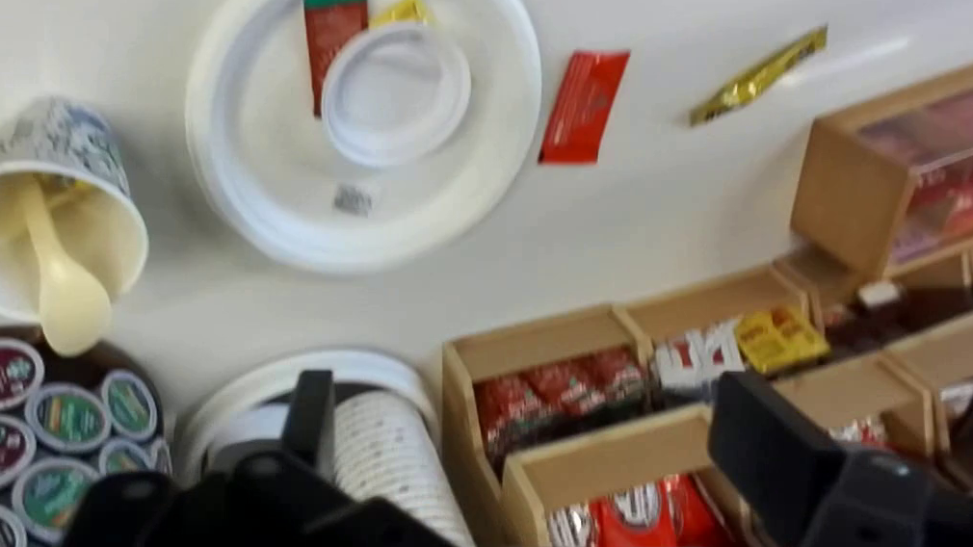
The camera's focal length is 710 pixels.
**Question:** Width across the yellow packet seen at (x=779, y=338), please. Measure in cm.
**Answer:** 6.6 cm

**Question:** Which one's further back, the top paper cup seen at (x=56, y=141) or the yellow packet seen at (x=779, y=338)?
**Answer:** the yellow packet

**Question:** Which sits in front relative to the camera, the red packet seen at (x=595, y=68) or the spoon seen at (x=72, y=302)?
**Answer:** the spoon

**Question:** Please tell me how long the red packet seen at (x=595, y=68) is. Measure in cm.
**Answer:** 7.7 cm

